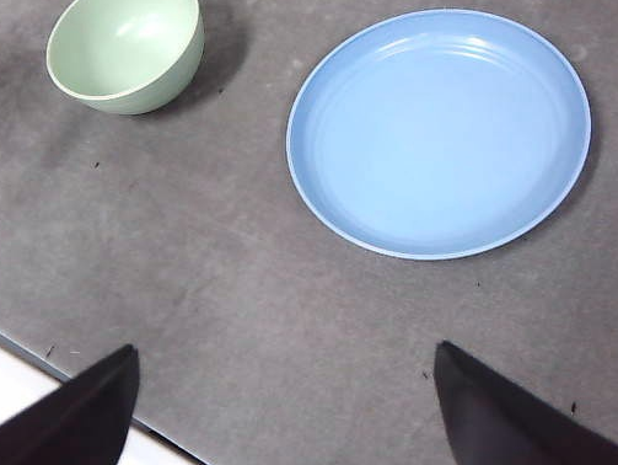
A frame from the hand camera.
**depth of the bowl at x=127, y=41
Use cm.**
Its depth is about 50.1 cm.

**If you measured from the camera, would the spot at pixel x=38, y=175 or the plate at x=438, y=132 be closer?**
The plate at x=438, y=132, it seems.

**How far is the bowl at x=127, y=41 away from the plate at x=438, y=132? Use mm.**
approx 296 mm

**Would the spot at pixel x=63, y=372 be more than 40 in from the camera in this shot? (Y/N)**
N

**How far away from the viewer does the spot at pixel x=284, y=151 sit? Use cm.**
Roughly 43.1 cm.

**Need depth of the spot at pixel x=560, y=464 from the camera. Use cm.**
Looks like 7.7 cm.

